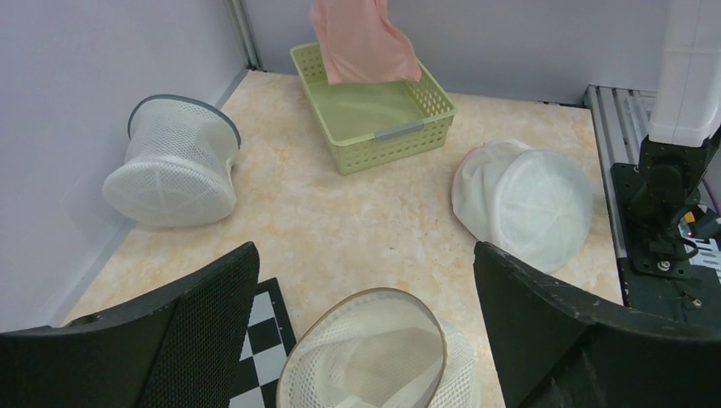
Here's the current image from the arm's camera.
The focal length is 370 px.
camera to the laundry bag @ x=168, y=189 distance pls
[A] 46cm
[B] 27cm

A

Which way must you shift to be aligned with the laundry bag @ x=168, y=189: left or right?
[A] right
[B] left

B

